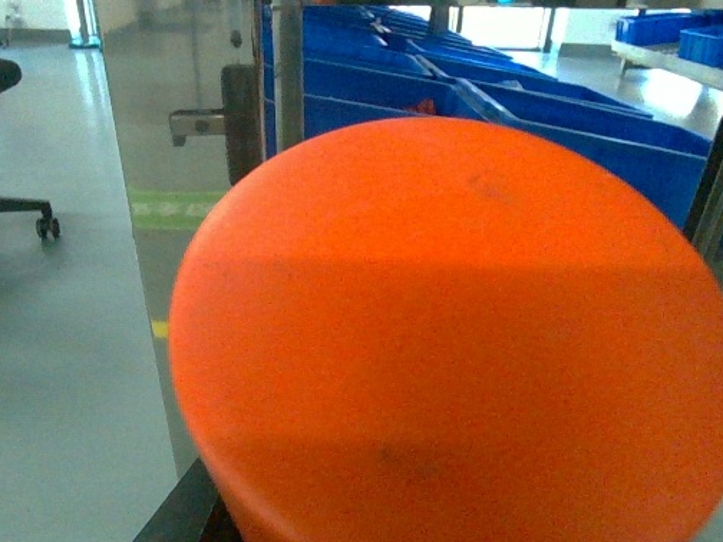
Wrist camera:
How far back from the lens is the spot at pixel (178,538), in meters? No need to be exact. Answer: 0.06 m
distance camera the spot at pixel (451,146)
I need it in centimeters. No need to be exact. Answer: 8 cm
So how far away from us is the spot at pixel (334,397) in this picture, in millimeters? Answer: 61 mm
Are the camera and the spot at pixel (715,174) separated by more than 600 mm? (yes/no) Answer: yes
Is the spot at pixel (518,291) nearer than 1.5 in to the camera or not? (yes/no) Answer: no
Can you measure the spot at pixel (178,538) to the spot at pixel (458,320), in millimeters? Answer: 41 mm
